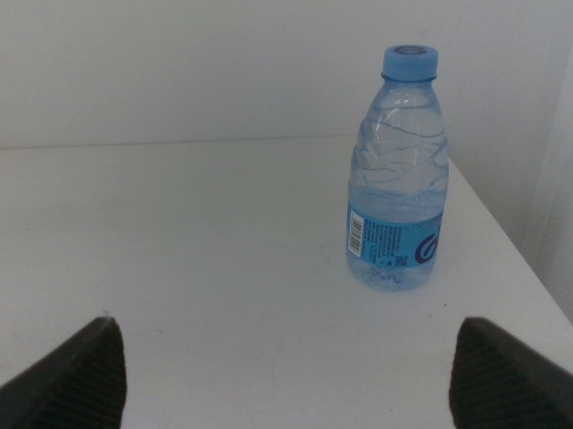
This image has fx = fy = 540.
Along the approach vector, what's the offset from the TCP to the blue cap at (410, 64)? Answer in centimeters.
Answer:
22 cm.
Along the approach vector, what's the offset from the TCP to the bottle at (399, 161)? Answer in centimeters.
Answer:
23 cm.
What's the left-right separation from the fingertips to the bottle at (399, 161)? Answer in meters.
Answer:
0.08 m right.
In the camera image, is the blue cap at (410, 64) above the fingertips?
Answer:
Yes.
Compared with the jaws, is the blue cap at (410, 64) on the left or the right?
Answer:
Right.
